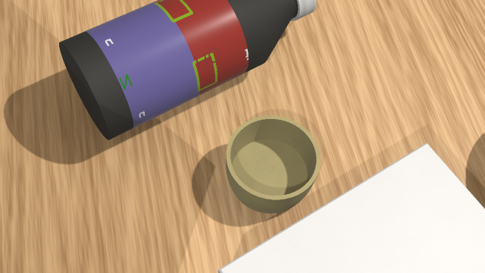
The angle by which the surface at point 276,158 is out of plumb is 90 deg.
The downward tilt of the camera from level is 60 deg.
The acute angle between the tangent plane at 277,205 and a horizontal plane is 87 deg.
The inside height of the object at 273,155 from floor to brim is 2.1 centimetres.
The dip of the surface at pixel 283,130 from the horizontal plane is 87 deg.
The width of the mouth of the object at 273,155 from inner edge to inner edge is 4.9 centimetres.
